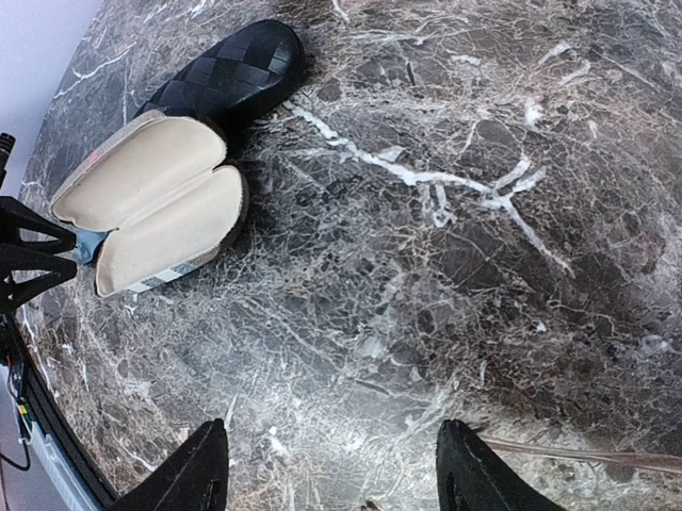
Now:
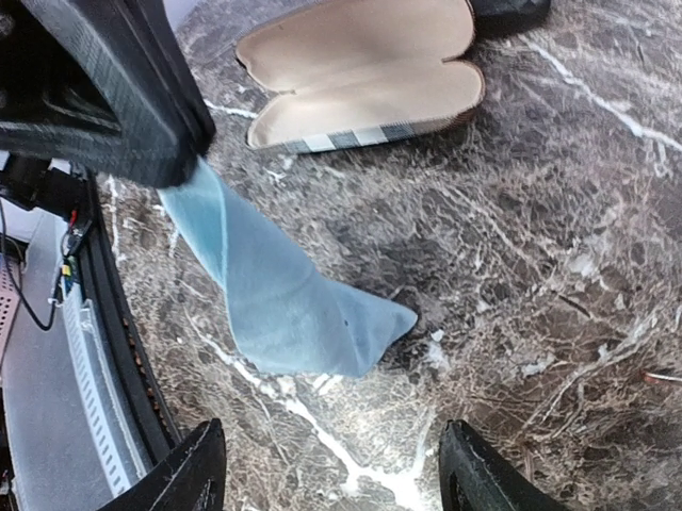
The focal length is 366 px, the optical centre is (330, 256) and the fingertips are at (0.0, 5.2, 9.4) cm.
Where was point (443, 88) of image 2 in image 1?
[219, 201]
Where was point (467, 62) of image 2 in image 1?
[230, 166]
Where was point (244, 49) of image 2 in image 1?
[62, 210]
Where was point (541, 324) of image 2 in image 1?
[347, 408]
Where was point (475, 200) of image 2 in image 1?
[268, 307]
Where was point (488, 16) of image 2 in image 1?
[239, 106]
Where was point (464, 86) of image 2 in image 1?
[229, 200]
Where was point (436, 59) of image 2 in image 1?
[207, 169]
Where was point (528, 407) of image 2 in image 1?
[358, 476]
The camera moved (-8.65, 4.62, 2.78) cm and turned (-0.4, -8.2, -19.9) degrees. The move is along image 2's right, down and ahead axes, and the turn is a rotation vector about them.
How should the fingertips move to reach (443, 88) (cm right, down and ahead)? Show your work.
In image 1: (219, 201)
Lens distortion: too large to triangulate
Depth ≈ 19.0 cm
Right of the camera ≈ 6.5 cm
Down from the camera ≈ -9.7 cm
From the fingertips = (right, down, depth) - fingertips = (6.5, -9.7, 19.0) - (0.0, 5.2, 9.4) = (6.5, -14.9, 9.6) cm
Between the fingers? no
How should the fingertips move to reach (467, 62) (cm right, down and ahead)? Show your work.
In image 1: (230, 166)
Lens distortion: too large to triangulate
Depth ≈ 18.1 cm
Right of the camera ≈ 7.9 cm
Down from the camera ≈ -11.2 cm
From the fingertips = (right, down, depth) - fingertips = (7.9, -11.2, 18.1) - (0.0, 5.2, 9.4) = (7.9, -16.4, 8.7) cm
Between the fingers? no
